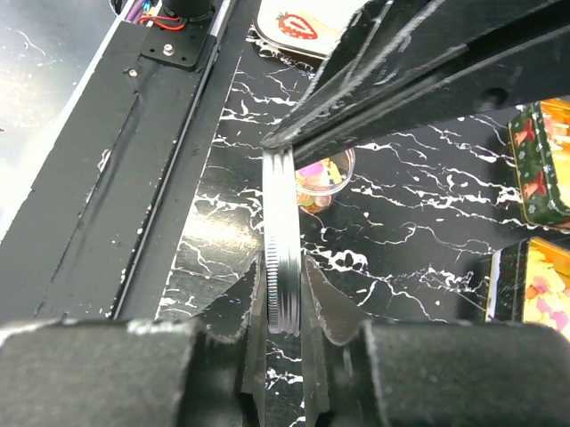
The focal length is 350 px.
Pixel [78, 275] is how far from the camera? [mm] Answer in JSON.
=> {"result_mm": 331}
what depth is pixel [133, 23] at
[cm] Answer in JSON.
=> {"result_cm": 45.3}
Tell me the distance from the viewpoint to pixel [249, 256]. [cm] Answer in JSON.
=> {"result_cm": 37.0}
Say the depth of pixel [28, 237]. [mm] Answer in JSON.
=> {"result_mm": 334}
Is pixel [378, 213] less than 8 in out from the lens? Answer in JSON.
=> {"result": false}
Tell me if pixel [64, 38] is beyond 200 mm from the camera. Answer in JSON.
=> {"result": true}
